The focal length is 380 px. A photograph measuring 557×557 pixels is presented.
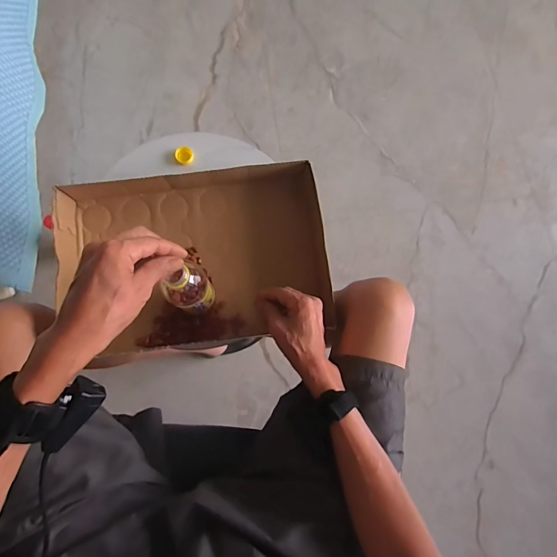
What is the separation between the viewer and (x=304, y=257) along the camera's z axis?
24.86 inches

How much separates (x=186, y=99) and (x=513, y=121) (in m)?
1.067

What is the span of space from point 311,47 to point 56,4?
0.911m

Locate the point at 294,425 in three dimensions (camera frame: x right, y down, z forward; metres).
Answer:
(0.023, 0.207, 0.541)

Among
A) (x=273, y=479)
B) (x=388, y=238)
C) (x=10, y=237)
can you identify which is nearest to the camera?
(x=273, y=479)

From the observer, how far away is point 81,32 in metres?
1.269

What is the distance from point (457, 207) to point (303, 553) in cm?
104.7

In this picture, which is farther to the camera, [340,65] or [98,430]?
[340,65]

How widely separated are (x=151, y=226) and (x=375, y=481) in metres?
0.514

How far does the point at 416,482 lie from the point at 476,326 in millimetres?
460

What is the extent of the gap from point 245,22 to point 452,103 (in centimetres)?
75.2

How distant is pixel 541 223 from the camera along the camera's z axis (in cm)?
118.1

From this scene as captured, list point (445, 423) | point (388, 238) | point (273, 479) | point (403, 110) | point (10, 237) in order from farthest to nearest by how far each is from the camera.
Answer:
point (403, 110), point (388, 238), point (445, 423), point (10, 237), point (273, 479)

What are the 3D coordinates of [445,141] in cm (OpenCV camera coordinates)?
(54.3, -44.4, 124.5)

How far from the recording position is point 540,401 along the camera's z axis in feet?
3.471

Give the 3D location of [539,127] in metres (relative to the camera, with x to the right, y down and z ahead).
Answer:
(0.843, -0.488, 1.237)

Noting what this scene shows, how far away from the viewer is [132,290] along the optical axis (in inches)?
14.18

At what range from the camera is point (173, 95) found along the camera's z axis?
1229mm

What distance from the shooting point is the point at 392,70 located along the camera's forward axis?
1.304 metres

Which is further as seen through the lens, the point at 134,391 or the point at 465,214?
the point at 465,214

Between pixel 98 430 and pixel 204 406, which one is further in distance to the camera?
pixel 204 406

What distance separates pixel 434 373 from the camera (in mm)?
1062

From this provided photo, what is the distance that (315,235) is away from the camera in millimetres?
623
